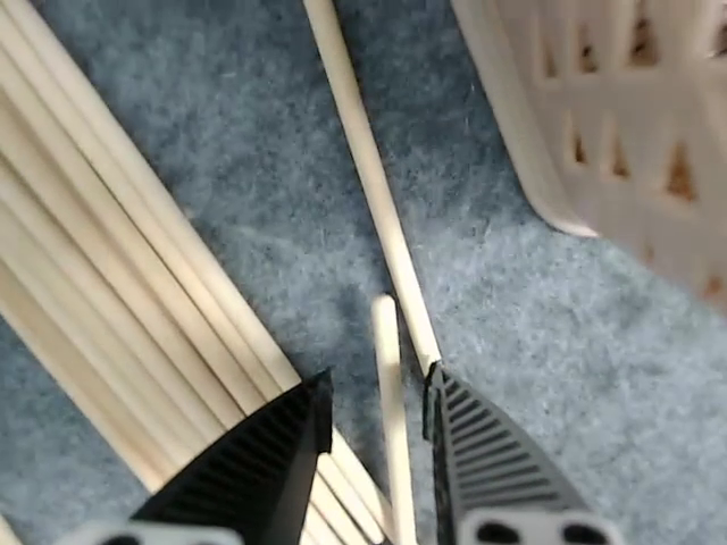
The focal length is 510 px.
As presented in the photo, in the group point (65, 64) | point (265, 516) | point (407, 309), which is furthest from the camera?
point (407, 309)

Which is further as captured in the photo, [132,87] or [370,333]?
[370,333]

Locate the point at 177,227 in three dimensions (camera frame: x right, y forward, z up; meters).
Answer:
(-0.043, 0.120, 0.010)

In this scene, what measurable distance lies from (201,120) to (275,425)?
2.65 inches

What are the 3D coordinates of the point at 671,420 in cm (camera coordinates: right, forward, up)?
(8.8, 14.7, -4.3)

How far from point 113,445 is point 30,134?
8.8cm

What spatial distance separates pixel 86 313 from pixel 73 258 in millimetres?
15

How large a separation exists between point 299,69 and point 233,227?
4.0cm

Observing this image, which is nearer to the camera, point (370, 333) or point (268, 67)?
point (268, 67)

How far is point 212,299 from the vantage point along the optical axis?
0.419 feet

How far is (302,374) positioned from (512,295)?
6.1 cm

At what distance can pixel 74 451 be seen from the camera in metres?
0.15

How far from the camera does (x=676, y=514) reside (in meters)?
0.17

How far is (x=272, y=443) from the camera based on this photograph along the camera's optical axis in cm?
9.7

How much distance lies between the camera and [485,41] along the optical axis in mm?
105

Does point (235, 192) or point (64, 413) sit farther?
point (64, 413)

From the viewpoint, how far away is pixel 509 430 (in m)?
0.10

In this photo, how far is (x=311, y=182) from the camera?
11.9 centimetres

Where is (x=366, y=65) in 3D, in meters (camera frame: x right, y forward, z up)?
(0.001, 0.107, 0.043)

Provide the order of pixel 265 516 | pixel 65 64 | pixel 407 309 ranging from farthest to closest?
1. pixel 407 309
2. pixel 65 64
3. pixel 265 516

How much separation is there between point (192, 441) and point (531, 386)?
97mm

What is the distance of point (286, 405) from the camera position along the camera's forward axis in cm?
10.9

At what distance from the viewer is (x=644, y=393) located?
0.14 metres
